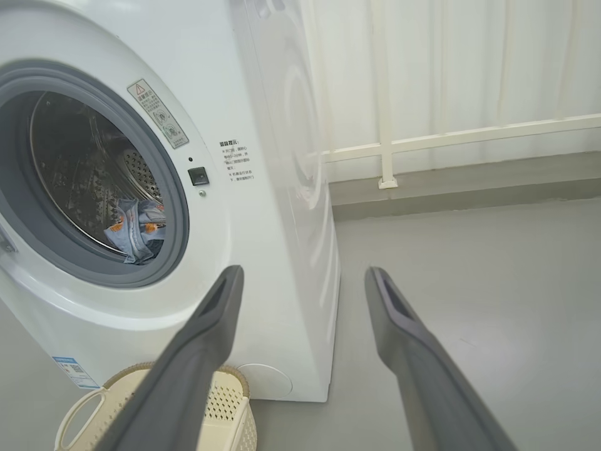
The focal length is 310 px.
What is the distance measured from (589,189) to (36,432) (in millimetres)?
1752

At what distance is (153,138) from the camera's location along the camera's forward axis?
0.383 meters

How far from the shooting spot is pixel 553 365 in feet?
1.845

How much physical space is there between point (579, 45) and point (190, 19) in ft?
4.384

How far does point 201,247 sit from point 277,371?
0.260m

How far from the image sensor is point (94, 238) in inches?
22.92

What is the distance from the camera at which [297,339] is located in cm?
48.0

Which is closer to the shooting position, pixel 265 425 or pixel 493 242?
pixel 265 425

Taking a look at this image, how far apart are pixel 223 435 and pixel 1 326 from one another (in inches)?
39.57

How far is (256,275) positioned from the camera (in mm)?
429

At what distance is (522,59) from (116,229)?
1.360 meters

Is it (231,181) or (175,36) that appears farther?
(231,181)

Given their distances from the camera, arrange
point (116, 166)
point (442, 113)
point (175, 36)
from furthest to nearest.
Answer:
point (442, 113), point (116, 166), point (175, 36)

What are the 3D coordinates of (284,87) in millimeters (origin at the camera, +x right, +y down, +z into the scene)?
(-26, -199, 460)

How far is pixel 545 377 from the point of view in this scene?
545 mm

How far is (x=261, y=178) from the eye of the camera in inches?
14.21

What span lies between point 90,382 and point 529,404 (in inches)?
35.30

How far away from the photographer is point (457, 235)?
3.353ft

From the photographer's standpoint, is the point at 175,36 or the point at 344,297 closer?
the point at 175,36

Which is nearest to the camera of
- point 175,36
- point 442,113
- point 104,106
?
point 175,36

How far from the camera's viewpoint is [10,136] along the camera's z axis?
0.458 metres

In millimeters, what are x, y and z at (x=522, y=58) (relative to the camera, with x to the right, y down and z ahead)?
(764, -577, 1099)

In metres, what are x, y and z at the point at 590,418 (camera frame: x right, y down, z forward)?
(0.473, 0.313, 0.465)
